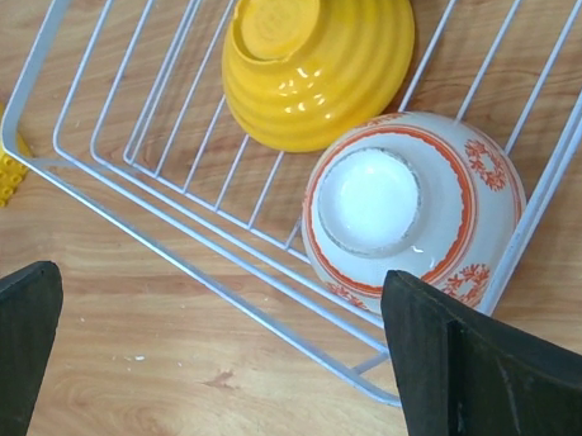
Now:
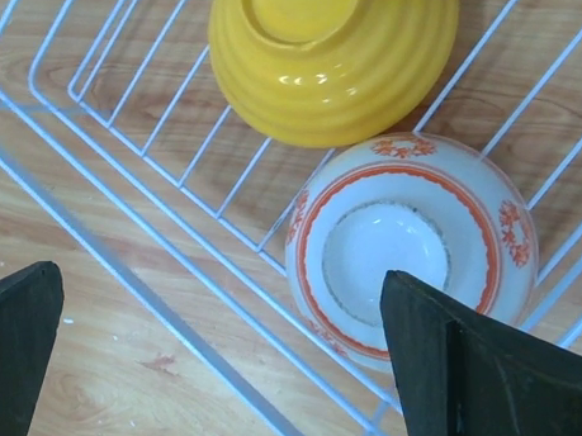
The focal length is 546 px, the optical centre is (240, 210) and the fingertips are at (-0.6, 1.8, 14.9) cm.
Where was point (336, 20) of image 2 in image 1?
[306, 31]
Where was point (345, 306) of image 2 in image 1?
[344, 245]
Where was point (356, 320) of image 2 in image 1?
[356, 255]
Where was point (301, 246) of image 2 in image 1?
[307, 216]
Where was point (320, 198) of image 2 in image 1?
[317, 173]
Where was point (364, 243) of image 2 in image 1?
[349, 188]
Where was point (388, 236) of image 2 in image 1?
[367, 175]
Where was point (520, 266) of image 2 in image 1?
[495, 190]
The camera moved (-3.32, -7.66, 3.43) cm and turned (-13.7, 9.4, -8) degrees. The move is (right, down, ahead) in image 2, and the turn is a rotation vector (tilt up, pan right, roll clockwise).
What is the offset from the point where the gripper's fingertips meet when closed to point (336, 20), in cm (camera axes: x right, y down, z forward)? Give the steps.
In image 1: (306, 31)
Lens distortion: small
Without the rotation = (306, 31) rotated by (13.7, -9.4, 8) degrees = (255, -120)
Parallax in y = -120 - 20 = -140 px
Pixels from centre = -120 - 210 = -330 px
Depth = (focal length * move down - pixels from centre * move ahead) / parallax = (546 * (-7.66) - (-330) * 3.43) / (-140) = (-4182.36 - (-1131.9)) / (-140) = -3050.46 / (-140) = 21.8 cm
Right of the camera = (x - centre x) * depth / focal length = (336 - 240) * 21.8 / 546 = 3.8 cm
Down from the camera = (y - centre y) * depth / focal length = (20 - 210) * 21.8 / 546 = -7.6 cm
From the fingertips = (right, down, depth) - fingertips = (3.8, -7.6, 21.8) - (-0.6, 1.8, 14.9) = (4.4, -9.4, 6.9) cm
Between the fingers? no
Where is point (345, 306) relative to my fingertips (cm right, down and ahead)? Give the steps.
In image 1: (344, 245)
Lens distortion: small
Without the rotation = (344, 245) rotated by (13.7, -9.4, 8) degrees = (257, 122)
Parallax in y = 122 - 306 = -184 px
Pixels from centre = 122 - 210 = -88 px
Depth = (focal length * move down - pixels from centre * move ahead) / parallax = (546 * (-7.66) - (-88) * 3.43) / (-184) = (-4182.36 - (-301.84)) / (-184) = -3880.52 / (-184) = 21.1 cm
Right of the camera = (x - centre x) * depth / focal length = (345 - 240) * 21.1 / 546 = 4.1 cm
Down from the camera = (y - centre y) * depth / focal length = (306 - 210) * 21.1 / 546 = 3.7 cm
From the fingertips = (right, down, depth) - fingertips = (4.1, 3.7, 21.1) - (-0.6, 1.8, 14.9) = (4.7, 1.9, 6.2) cm
Between the fingers? no
